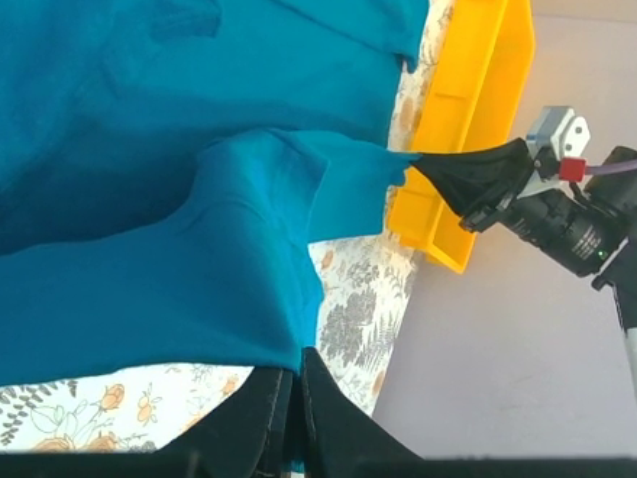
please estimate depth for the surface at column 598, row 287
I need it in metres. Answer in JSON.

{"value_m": 0.538}

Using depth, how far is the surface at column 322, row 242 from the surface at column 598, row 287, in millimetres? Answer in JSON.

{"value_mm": 264}

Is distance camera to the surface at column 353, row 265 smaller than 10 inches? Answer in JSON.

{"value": false}

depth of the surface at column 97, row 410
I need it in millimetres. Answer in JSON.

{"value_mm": 340}

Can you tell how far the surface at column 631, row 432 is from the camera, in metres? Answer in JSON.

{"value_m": 0.778}

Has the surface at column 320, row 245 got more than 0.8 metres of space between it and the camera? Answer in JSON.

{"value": false}

